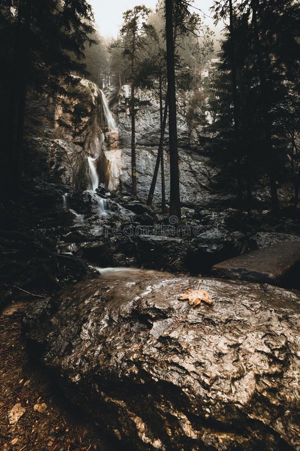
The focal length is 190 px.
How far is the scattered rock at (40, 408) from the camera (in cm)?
143.4
